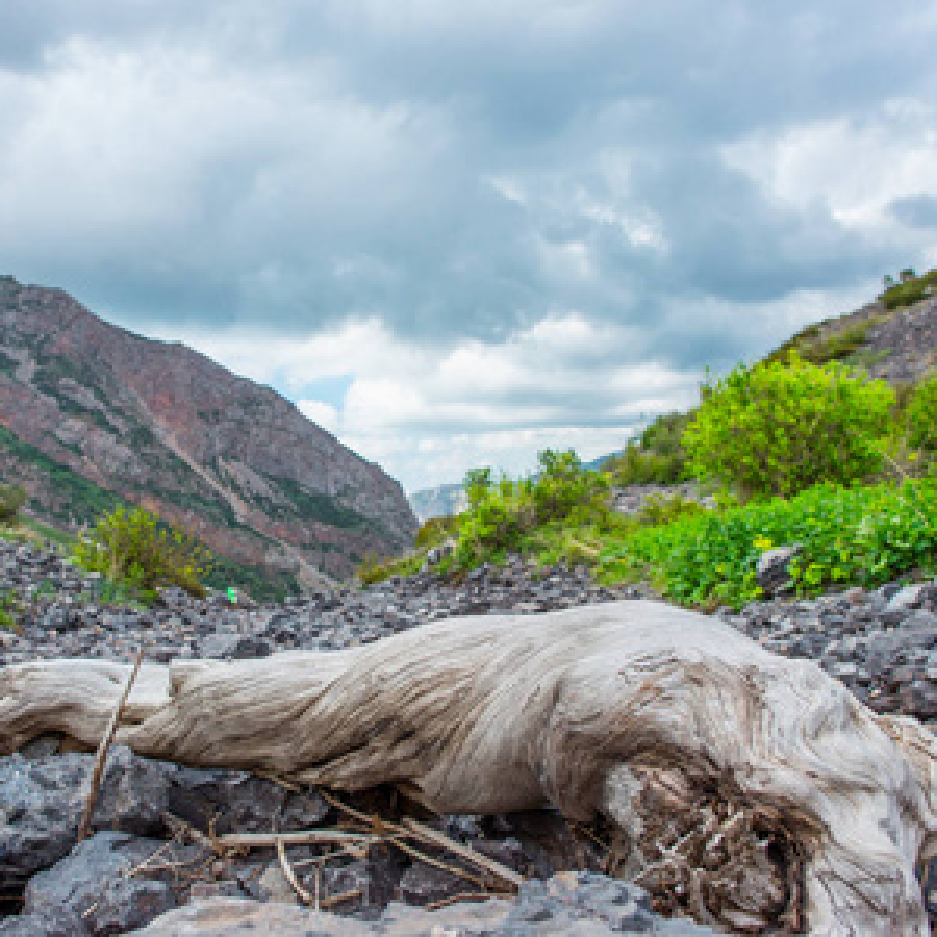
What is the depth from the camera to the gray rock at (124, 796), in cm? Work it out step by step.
Opposite edges: (124, 748), (124, 832)
Real size across the view ≈ 27.1 cm
Apparent size = 832 − 748 = 84 px
Focal length ≈ 770 px
Depth = focal length × real size / apparent size = 770 × 27.1 / 84 = 248.4 cm
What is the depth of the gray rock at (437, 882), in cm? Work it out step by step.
Opposite edges: (409, 866), (478, 891)
Real size across the view ≈ 21.0 cm
Apparent size = √((478 − 409)² + (891 − 866)²) = 73 px
Depth = focal length × real size / apparent size = 770 × 21.0 / 73 = 221.5 cm
